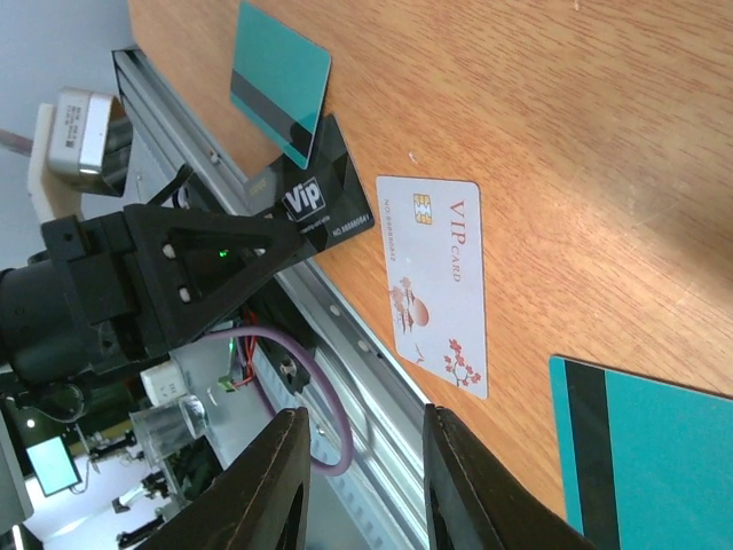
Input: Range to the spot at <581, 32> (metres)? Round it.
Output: That's 0.11 metres.
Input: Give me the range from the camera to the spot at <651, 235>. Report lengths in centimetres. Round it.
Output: The spot at <651, 235> sits about 11 centimetres away.
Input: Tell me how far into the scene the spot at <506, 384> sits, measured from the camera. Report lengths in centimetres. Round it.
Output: It's roughly 16 centimetres from the lens.
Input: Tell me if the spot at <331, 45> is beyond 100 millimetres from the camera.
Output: yes
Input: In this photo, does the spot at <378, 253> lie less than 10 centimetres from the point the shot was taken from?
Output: no
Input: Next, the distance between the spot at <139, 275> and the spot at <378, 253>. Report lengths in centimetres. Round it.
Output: Best guess: 10 centimetres.
